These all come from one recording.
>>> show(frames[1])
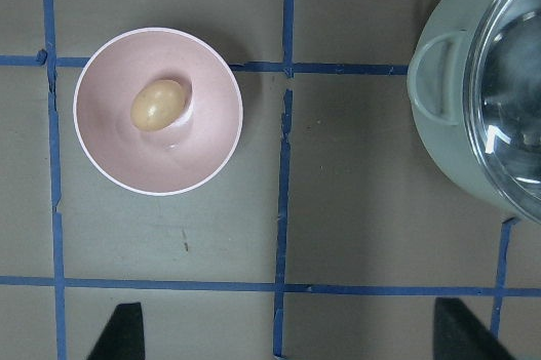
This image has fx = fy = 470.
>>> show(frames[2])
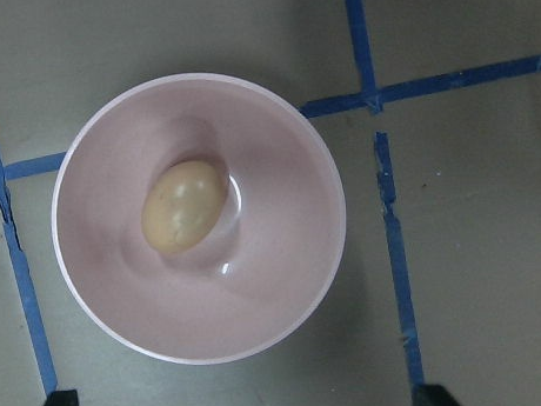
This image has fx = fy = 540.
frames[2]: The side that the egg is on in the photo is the left.
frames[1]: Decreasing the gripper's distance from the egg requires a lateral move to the left.
